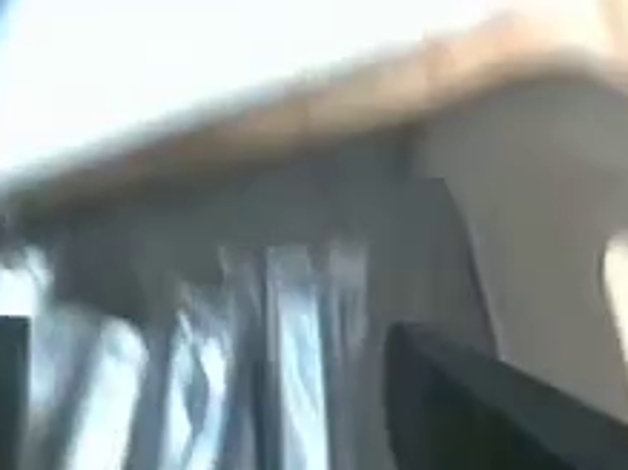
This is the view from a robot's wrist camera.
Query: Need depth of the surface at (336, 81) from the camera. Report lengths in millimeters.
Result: 256 mm
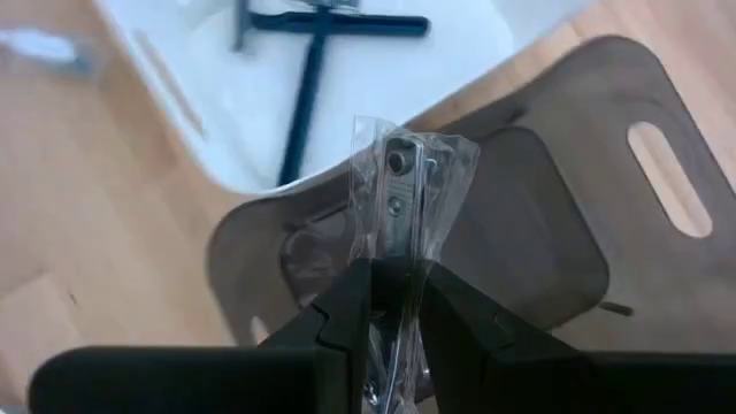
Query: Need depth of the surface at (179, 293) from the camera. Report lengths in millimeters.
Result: 204 mm
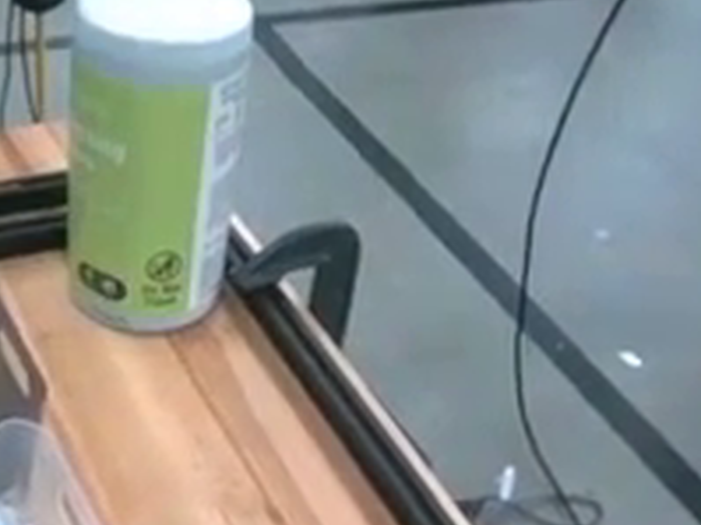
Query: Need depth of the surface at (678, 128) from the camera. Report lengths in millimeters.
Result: 2622 mm
